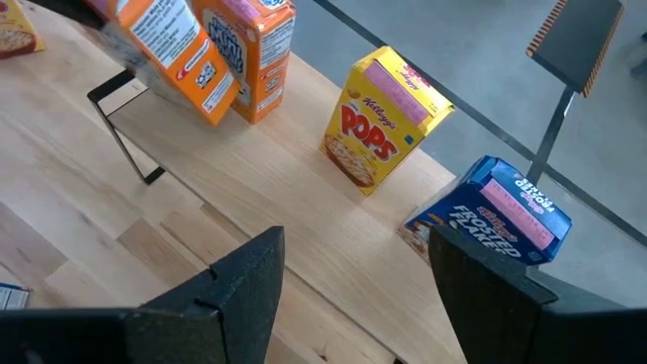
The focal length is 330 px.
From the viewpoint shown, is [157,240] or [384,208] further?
[157,240]

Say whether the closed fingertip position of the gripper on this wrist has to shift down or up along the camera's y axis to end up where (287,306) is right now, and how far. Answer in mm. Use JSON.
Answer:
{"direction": "down", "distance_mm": 138}

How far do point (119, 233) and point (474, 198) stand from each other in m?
0.40

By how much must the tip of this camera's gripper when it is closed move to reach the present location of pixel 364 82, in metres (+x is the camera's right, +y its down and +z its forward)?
(0.015, -0.091, 0.130)

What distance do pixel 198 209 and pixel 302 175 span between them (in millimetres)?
187

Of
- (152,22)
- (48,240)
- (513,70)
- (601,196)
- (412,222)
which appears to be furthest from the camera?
(513,70)

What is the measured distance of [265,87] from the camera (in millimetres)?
290

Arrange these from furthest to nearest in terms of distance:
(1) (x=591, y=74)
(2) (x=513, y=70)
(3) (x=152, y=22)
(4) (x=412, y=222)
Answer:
(1) (x=591, y=74) > (2) (x=513, y=70) > (4) (x=412, y=222) > (3) (x=152, y=22)

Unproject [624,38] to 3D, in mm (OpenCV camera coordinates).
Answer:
(2406, -1171, 2656)

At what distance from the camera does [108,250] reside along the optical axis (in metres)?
0.39

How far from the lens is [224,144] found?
31.7 centimetres

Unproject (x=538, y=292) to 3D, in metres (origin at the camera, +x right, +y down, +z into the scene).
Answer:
(0.040, 0.021, 0.062)

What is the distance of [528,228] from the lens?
21.2 centimetres

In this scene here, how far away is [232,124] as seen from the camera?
1.072 feet

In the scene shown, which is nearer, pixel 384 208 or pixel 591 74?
pixel 384 208

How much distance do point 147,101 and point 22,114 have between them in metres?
0.25

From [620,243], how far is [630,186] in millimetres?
439

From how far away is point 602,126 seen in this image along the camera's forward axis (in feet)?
6.96

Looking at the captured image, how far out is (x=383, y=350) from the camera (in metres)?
0.42

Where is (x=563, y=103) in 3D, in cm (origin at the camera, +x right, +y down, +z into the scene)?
(152.9, -51.4, 212.2)

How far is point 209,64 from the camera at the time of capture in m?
0.23

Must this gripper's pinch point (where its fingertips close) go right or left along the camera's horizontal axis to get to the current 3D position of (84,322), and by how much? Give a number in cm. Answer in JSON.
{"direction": "left", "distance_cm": 3.7}

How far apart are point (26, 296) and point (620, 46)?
3.68 metres

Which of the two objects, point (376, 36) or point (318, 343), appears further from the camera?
point (376, 36)

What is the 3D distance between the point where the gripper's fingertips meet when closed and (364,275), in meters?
0.20

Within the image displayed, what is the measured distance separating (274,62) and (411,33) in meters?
2.02

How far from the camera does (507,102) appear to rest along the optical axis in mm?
1985
